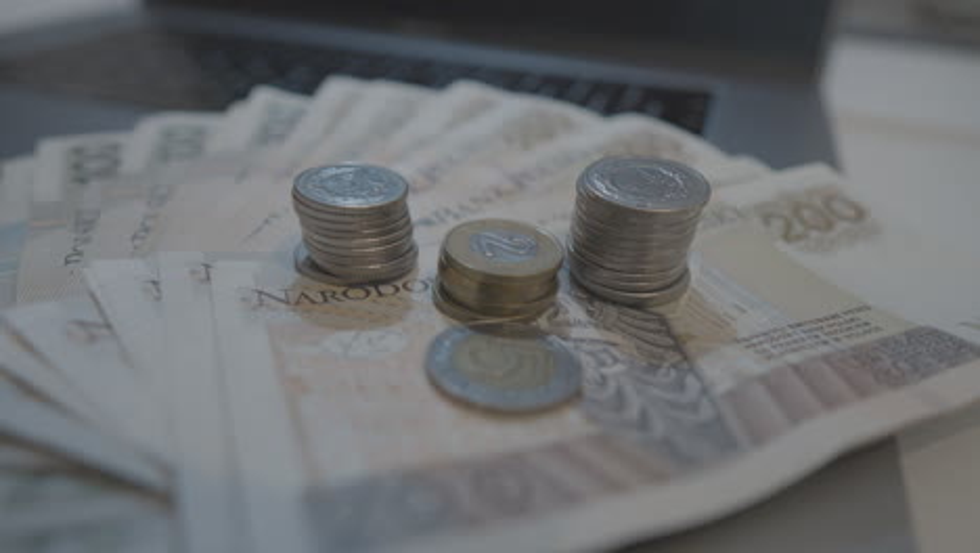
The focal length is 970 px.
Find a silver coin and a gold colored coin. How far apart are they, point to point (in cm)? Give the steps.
Silver coin: pixel (503, 367), depth ≈ 15.4 cm
Gold colored coin: pixel (503, 252), depth ≈ 16.8 cm
Difference across the image ≈ 1.9 cm
Depth difference = 16.8 - 15.4 = 1.4 cm
Straight-line distance = √(difference across the image² + depth difference²) = √(1.9² + 1.4²) = 2.4 cm
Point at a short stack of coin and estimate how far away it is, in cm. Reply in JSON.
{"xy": [635, 229], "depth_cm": 16.5}
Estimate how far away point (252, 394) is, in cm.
14.8
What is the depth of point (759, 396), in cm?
15.3
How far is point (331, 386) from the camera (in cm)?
15.2
